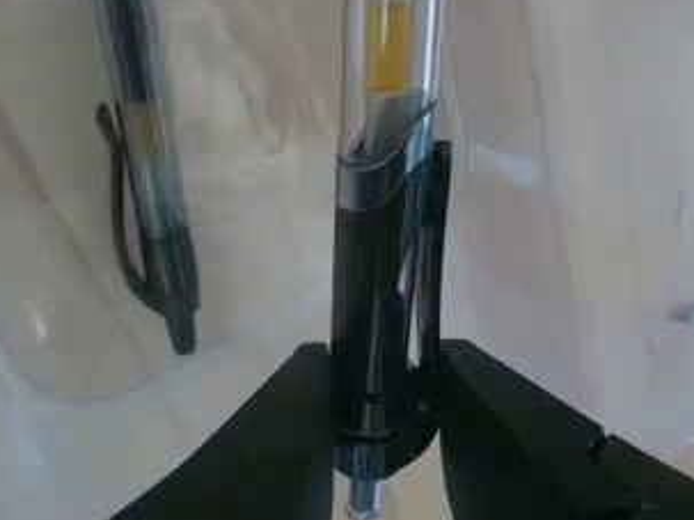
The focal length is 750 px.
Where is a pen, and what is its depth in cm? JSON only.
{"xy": [365, 335], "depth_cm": 9.9}
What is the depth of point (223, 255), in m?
0.170
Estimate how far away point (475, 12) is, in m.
0.180
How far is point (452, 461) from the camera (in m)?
0.098
